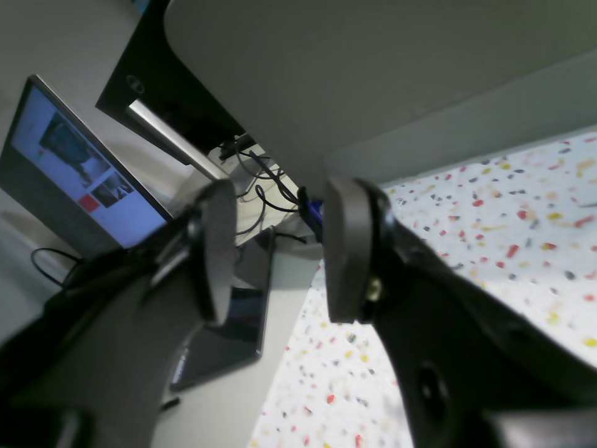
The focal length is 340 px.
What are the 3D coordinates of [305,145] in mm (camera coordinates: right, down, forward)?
(13, -149, 648)

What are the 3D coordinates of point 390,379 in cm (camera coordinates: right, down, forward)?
(10.9, 18.6, 40.4)

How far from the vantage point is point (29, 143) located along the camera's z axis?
0.738m

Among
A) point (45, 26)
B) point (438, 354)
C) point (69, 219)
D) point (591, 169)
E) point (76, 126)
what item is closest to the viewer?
point (438, 354)

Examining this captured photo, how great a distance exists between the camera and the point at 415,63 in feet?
1.564

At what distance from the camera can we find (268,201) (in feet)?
3.331

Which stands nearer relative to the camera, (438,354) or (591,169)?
(438,354)

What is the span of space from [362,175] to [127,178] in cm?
48.4

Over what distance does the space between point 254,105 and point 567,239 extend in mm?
494

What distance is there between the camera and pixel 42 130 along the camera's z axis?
68.6 cm

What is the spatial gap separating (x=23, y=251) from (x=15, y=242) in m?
0.041

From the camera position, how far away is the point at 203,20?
1.662ft

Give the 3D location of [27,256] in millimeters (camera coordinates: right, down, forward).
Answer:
(-1054, 125, 1271)

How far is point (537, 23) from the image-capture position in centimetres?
40.3

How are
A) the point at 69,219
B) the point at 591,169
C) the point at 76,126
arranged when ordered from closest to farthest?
the point at 591,169, the point at 76,126, the point at 69,219

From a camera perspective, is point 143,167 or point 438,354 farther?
point 143,167

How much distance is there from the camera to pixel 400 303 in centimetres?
8.5

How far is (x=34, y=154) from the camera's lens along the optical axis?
75.9 centimetres

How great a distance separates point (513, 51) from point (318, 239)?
0.428 m

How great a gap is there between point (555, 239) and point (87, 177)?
0.856 meters

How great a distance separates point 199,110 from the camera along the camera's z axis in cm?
102.8

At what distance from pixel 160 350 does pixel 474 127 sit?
570 millimetres

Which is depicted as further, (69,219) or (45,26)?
(45,26)
